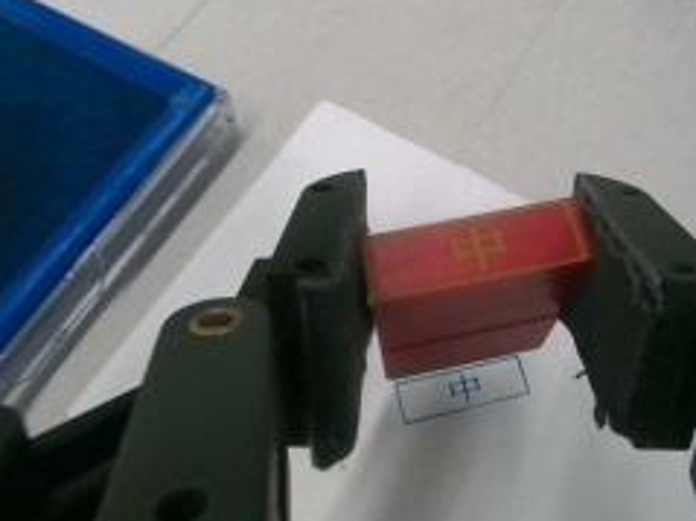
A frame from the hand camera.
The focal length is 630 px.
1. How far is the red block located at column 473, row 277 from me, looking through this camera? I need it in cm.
About 9.7 cm.
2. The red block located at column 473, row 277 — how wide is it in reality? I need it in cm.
About 3.5 cm.
